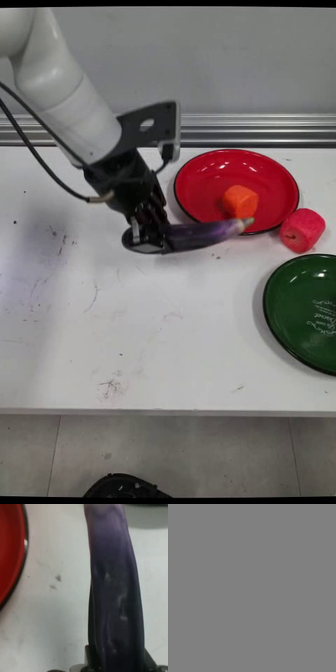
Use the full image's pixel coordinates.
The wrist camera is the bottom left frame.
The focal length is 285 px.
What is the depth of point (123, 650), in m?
0.147
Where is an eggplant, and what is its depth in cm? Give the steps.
Pixel: (115, 615)
Edges: (93, 602), (140, 598)
Size in the image = √((140 − 93)² + (602 − 598)²) = 47 px
Real size ≈ 2.5 cm
Depth = focal length × real size ÷ size in the image = 285 × 2.5 ÷ 47 = 15.2 cm
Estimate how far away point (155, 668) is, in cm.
14.0
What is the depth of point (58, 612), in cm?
31.0
